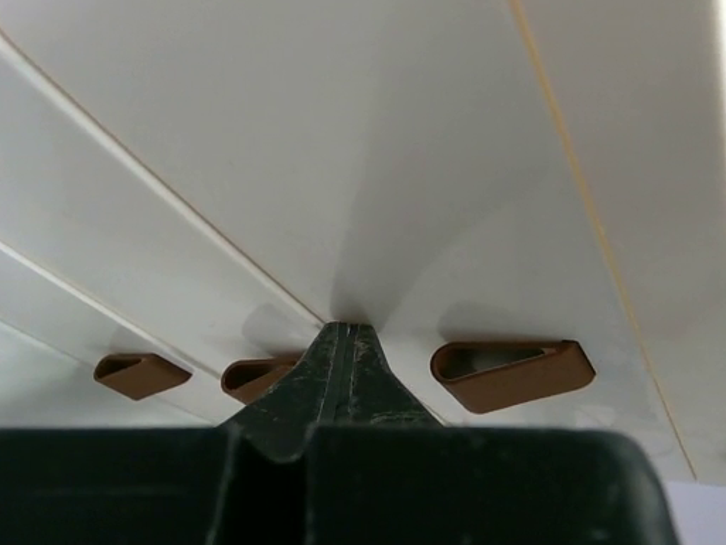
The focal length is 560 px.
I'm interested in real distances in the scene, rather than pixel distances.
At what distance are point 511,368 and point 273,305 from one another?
0.06m

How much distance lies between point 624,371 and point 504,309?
40 millimetres

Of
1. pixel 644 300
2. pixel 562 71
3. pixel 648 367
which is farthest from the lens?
pixel 648 367

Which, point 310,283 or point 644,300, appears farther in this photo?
point 310,283

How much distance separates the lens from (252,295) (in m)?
0.14

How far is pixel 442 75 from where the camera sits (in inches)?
3.08

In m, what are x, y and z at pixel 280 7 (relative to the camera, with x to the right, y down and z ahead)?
(-0.011, -0.035, 0.073)

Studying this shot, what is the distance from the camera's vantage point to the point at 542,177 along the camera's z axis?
9.0cm

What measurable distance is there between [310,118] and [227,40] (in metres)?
0.02

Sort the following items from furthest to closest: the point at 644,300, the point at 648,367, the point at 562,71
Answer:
the point at 648,367 > the point at 644,300 > the point at 562,71

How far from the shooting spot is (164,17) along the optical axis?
0.08 m

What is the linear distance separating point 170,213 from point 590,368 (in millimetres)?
105

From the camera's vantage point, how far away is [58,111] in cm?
10.0

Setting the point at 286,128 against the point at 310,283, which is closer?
the point at 286,128

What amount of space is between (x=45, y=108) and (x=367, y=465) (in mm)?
98

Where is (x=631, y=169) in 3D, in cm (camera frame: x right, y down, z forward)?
(4.1, -1.6, 8.5)

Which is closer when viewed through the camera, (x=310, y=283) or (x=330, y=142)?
(x=330, y=142)

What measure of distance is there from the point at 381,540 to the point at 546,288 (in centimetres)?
9.0

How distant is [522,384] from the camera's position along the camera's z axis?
0.14 metres

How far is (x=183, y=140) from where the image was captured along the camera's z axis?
10.0 centimetres

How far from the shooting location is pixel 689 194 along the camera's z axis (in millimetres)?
85

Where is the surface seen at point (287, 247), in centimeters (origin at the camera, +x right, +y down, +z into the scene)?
(-1.6, -0.6, 12.1)

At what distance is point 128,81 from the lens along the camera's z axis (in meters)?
0.09
